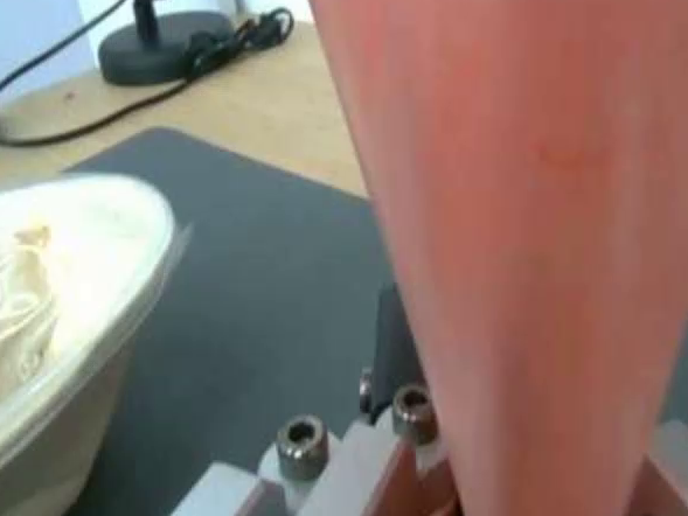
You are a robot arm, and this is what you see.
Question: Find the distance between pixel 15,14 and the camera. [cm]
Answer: 99.0 cm

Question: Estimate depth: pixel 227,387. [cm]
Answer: 26.4 cm

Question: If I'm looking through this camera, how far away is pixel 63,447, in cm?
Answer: 19.7 cm

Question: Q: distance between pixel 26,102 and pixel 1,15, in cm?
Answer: 44.4 cm

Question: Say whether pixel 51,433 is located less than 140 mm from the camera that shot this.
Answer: no

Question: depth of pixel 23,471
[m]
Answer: 0.182 m

